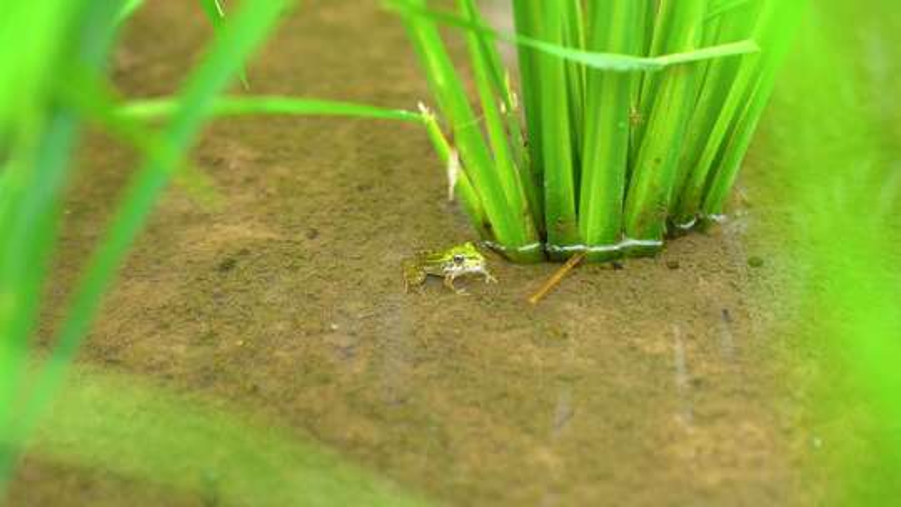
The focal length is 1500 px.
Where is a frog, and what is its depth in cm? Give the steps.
Location: (446, 267)
Opposite edges: (404, 271), (486, 262)
Apparent span = √((486 − 404)² + (271 − 262)²) = 82 px
Physical span ≈ 2.4 cm
Depth = focal length × physical span ÷ apparent span = 1500 × 2.4 ÷ 82 = 43.9 cm
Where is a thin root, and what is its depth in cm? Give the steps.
Location: (558, 277)
Opposite edges: (531, 302), (584, 252)
Apparent span = √((584 − 531)² + (302 − 252)²) = 73 px
Physical span ≈ 2.2 cm
Depth = focal length × physical span ÷ apparent span = 1500 × 2.2 ÷ 73 = 45.2 cm
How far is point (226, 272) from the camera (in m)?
0.464
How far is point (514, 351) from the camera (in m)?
0.420
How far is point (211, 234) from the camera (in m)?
0.485
